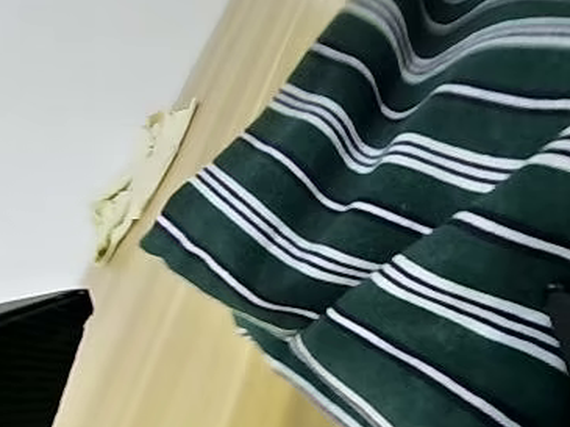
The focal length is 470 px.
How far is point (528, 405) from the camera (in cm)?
9.1
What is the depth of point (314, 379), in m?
0.12
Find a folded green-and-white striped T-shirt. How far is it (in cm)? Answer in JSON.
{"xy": [545, 104], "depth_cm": 13.4}
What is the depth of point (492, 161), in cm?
13.8
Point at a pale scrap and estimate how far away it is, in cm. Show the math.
Position in the image: (131, 190)
Endpoints: (96, 248), (181, 106)
Size in pixels = sqrt((181 - 96)**2 + (248 - 106)**2) = 165 px
Real size ~ 21.7 cm
Depth = focal length * real size / size in pixels = 470 * 21.7 / 165 = 61.8 cm
